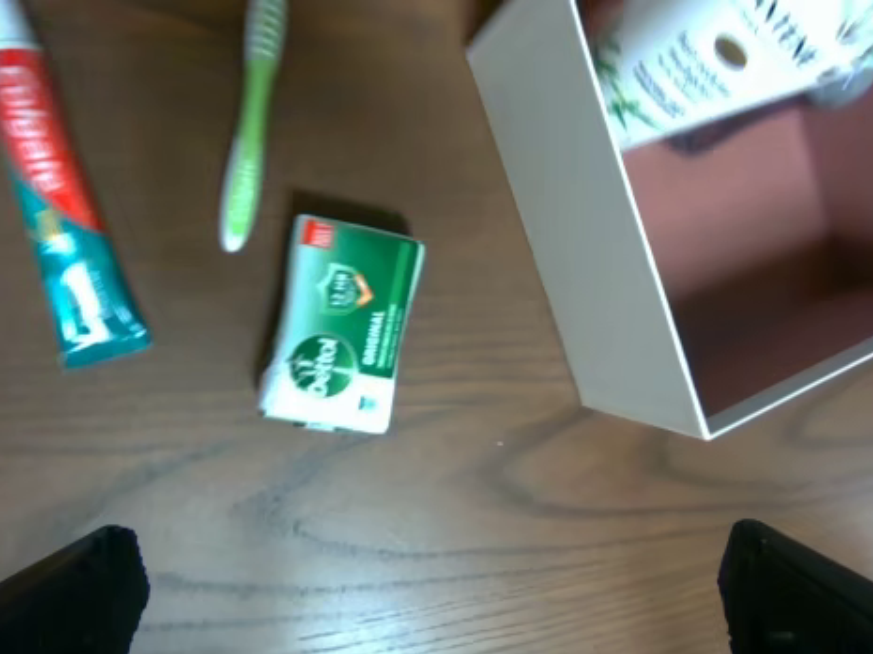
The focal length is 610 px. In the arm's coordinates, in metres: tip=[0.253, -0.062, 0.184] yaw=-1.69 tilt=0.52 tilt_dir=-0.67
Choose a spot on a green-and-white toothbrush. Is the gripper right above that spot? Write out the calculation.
Green-and-white toothbrush: at (260, 76)
Where the gripper would land: (301, 412)
Gap right in the image: about -0.017 m
Gap up in the image: about 0.144 m
Image right, in the arm's axes = (cos(yaw), sin(yaw)) = (cos(-1.69), sin(-1.69)) = (-0.119, -0.993)
Image up, in the arm's axes = (-sin(yaw), cos(yaw)) = (0.993, -0.119)
Move = gap right * image right + gap up * image up = -0.017 * (-0.119, -0.993) + 0.144 * (0.993, -0.119) = (0.145, 0.000) m
New position = tip + move = (0.253, -0.062) + (0.145, 0.000) = (0.398, -0.062) m
Distance to move = sqrt(0.145^2 + 0.000^2) = 0.145 m
Lined up (within 0.02 m)? 0.145 >= 0.02, so no
